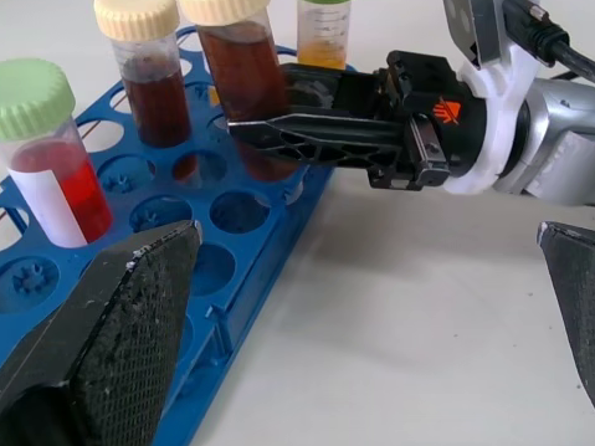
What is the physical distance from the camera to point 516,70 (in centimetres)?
19.0

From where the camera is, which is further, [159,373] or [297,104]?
[297,104]

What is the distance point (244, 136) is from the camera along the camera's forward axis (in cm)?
21.8

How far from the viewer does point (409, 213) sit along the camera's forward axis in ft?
0.963

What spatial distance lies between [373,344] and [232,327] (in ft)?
0.228

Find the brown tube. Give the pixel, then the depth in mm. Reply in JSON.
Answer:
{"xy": [239, 68], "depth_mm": 195}

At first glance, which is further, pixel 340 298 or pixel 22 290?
pixel 340 298

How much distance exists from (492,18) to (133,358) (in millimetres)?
173

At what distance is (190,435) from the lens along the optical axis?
208 millimetres

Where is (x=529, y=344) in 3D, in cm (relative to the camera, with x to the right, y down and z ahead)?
(11.4, 6.0, 24.0)

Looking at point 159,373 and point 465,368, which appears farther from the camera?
point 465,368

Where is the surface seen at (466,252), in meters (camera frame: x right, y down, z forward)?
(0.095, 0.017, 0.275)

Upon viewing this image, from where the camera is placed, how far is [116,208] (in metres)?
0.234

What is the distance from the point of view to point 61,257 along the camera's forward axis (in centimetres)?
21.7

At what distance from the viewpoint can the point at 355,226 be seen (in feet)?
0.937

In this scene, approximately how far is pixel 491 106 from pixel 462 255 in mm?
98

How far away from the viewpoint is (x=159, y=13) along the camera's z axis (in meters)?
0.208

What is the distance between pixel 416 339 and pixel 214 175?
129 millimetres
